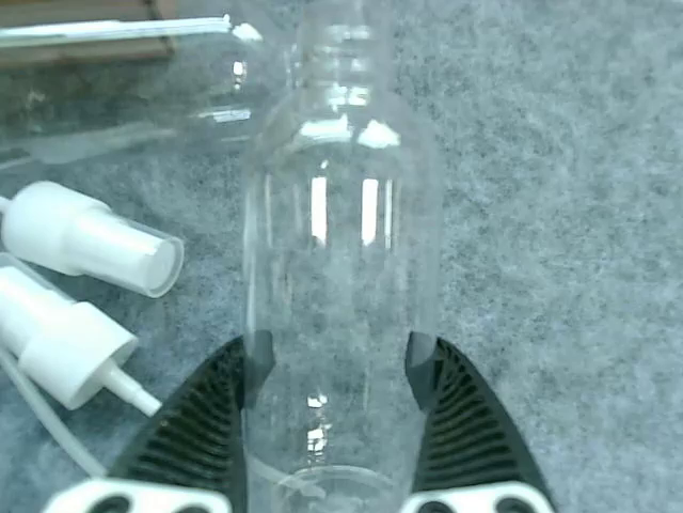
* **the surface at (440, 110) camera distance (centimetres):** 16
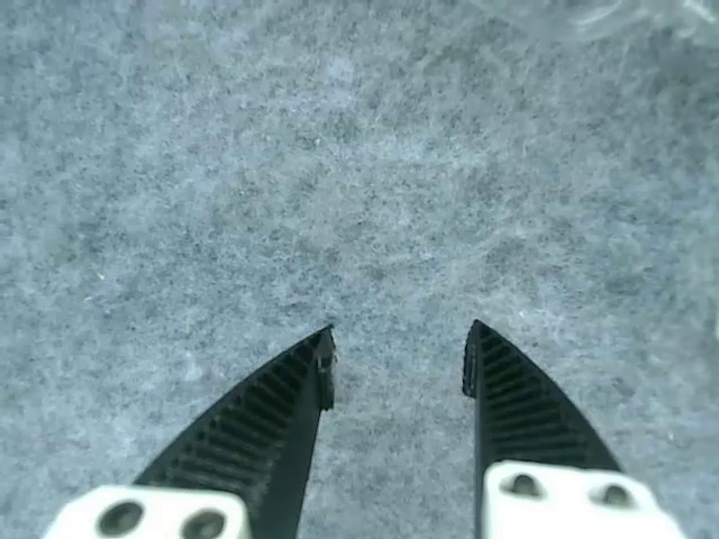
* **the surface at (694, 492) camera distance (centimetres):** 13
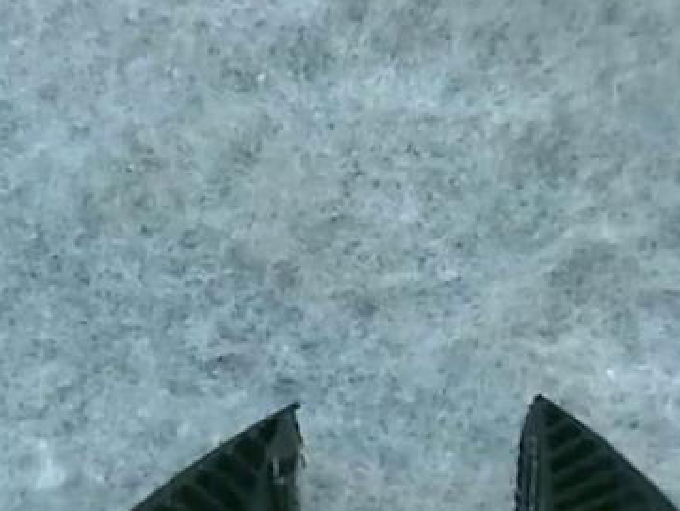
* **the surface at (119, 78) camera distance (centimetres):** 13
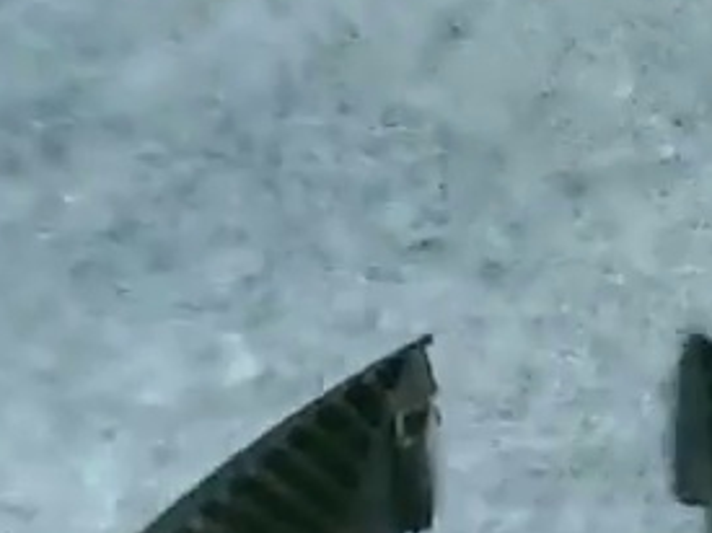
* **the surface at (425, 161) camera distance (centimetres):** 17
